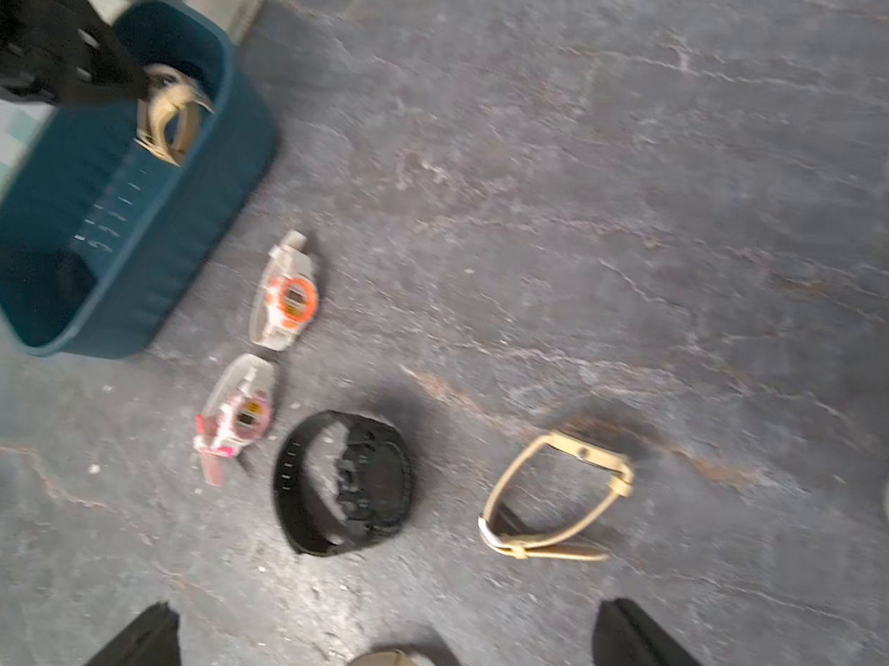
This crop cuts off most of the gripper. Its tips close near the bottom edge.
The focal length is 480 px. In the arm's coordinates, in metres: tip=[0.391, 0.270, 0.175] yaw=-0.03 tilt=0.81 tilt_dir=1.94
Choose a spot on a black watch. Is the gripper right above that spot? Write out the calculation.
Black watch: at (373, 467)
Spot straight below the gripper: (508, 563)
Offset right in the picture ≈ -0.057 m
Offset up in the picture ≈ 0.042 m
Picture right, in the arm's axes = (cos(yaw), sin(yaw)) = (cos(-0.03), sin(-0.03)) = (1.000, -0.030)
Picture up, in the arm's axes = (-sin(yaw), cos(yaw)) = (0.030, 1.000)
Move = offset right × picture right + offset up × picture up = -0.057 × (1.000, -0.030) + 0.042 × (0.030, 1.000) = (-0.056, 0.044) m
Goal = tip + move = (0.391, 0.270) + (-0.056, 0.044) = (0.335, 0.314) m
Distance to move = √((-0.056)² + 0.044²) = 0.071 m
Lined up (within 0.02 m)? 0.071 ≥ 0.02, so no
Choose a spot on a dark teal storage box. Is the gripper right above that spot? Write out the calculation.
Dark teal storage box: at (108, 226)
Spot straight below the gripper: (508, 563)
Offset right in the picture ≈ -0.329 m
Offset up in the picture ≈ 0.244 m
Picture right, in the arm's axes = (cos(yaw), sin(yaw)) = (cos(-0.03), sin(-0.03)) = (1.000, -0.030)
Picture up, in the arm's axes = (-sin(yaw), cos(yaw)) = (0.030, 1.000)
Move = offset right × picture right + offset up × picture up = -0.329 × (1.000, -0.030) + 0.244 × (0.030, 1.000) = (-0.322, 0.254) m
Goal = tip + move = (0.391, 0.270) + (-0.322, 0.254) = (0.069, 0.524) m
Distance to move = √((-0.322)² + 0.254²) = 0.410 m
Lined up (within 0.02 m)? 0.410 ≥ 0.02, so no
